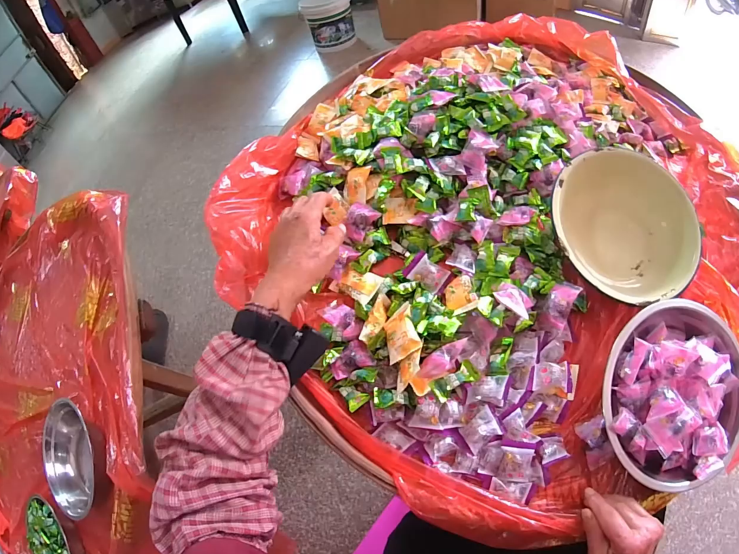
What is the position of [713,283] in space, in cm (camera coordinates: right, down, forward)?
(45.8, 0.7, 32.4)

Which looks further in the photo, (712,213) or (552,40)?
(552,40)

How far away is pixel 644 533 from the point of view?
197mm

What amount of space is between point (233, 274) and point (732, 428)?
2.104 feet

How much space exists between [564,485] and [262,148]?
587 mm

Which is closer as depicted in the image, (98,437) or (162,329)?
(98,437)

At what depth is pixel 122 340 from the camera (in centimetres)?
48.2

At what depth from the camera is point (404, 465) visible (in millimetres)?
337

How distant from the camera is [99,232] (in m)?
0.63

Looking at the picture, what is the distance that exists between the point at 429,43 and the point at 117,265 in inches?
28.26

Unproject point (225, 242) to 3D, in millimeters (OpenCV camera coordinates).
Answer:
(-185, -44, 440)

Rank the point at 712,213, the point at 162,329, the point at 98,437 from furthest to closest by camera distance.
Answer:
the point at 162,329 > the point at 98,437 > the point at 712,213

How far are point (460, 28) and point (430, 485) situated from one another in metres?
0.80

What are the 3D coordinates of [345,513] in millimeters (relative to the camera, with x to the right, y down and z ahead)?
(-85, 668, 876)

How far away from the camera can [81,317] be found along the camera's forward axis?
1.923 feet

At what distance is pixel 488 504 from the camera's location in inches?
11.56

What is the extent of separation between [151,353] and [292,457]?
25.10 inches

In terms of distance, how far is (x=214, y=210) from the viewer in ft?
1.47

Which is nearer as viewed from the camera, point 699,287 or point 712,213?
point 699,287

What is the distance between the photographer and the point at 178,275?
1.36 m

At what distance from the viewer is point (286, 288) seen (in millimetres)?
325

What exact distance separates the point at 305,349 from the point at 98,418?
0.49 m

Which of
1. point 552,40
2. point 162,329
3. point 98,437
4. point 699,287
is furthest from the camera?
point 162,329
